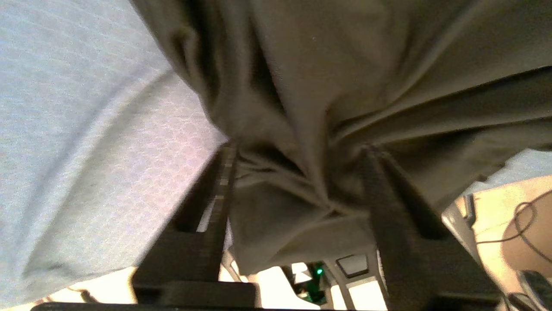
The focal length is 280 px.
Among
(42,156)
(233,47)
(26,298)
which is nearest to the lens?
(233,47)

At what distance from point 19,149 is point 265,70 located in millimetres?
157

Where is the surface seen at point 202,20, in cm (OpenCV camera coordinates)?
(-2.9, -5.5, 11.0)

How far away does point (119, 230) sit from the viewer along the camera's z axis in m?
0.202

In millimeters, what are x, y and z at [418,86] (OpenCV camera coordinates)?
(64, -33, 124)

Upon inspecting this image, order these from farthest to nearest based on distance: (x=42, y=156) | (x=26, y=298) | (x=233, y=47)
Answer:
(x=26, y=298) > (x=42, y=156) > (x=233, y=47)

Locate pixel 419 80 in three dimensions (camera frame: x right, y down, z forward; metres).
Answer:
(0.064, -0.036, 0.124)

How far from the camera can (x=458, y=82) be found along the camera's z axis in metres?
0.122

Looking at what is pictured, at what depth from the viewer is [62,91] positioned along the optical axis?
14.9cm

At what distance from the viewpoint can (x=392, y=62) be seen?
0.121 m

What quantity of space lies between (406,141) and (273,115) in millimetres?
67

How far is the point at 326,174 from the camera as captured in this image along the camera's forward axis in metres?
0.131

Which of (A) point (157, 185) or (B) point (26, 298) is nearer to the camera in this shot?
(A) point (157, 185)

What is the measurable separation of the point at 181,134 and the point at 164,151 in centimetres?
1.5

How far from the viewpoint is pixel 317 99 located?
0.385 feet

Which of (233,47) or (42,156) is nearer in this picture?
(233,47)

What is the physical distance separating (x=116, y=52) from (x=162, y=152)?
58 mm

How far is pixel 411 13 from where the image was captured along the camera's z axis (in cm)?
12.2

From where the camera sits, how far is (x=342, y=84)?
12.1 centimetres

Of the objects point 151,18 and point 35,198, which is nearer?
point 151,18

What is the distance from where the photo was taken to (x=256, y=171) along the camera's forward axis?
0.443 ft

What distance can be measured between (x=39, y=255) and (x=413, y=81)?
0.270 m

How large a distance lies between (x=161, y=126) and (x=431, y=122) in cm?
14.1
